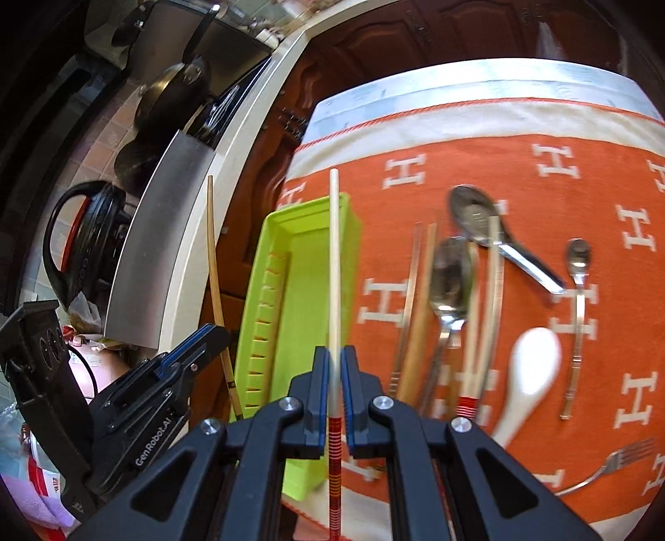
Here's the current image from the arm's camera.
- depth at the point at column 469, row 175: 20.9 centimetres
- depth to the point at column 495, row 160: 19.5 centimetres
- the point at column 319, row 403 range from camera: 8.1 centimetres
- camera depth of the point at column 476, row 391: 15.9 centimetres
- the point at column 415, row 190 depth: 24.2 centimetres
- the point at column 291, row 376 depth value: 26.7 centimetres
